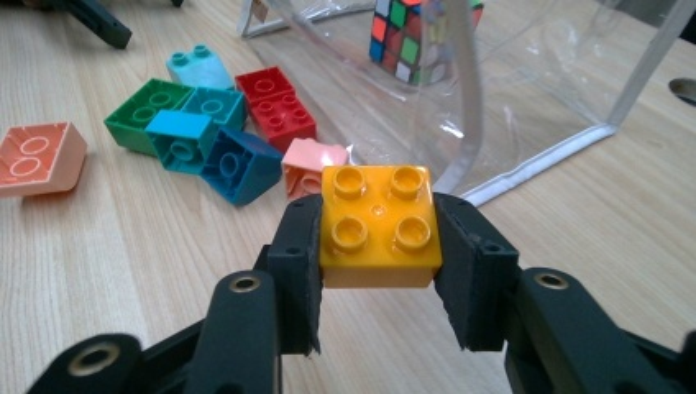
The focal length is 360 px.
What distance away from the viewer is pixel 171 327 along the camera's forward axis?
0.522ft

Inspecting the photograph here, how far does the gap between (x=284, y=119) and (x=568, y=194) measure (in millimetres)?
183

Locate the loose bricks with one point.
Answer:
(206,123)

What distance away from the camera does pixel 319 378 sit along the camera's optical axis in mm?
149

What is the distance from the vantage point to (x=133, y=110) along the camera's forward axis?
223 millimetres

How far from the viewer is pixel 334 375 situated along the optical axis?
151 mm

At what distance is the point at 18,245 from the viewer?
181mm

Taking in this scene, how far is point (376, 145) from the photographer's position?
0.239 m

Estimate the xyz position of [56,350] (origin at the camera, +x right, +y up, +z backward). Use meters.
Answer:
(-0.124, -0.065, -0.151)

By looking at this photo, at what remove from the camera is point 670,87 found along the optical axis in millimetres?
309

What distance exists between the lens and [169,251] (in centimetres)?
18.2

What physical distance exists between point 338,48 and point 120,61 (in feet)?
0.587

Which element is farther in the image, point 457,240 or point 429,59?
point 429,59

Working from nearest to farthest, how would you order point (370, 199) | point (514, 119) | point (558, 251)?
1. point (370, 199)
2. point (558, 251)
3. point (514, 119)

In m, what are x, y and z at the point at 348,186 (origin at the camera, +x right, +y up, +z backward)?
(0.000, 0.003, -0.109)

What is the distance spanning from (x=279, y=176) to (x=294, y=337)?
147 mm

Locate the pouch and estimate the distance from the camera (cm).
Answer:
(526,81), 29.7 cm

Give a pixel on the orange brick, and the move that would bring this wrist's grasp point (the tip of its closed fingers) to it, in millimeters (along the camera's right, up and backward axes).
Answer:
[378,225], offset (0, -1, 15)

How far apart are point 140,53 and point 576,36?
0.405 m

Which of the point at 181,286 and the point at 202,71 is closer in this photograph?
the point at 181,286

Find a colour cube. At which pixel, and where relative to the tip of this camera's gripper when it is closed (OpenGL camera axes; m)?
[411,38], offset (0.036, 0.118, -0.137)
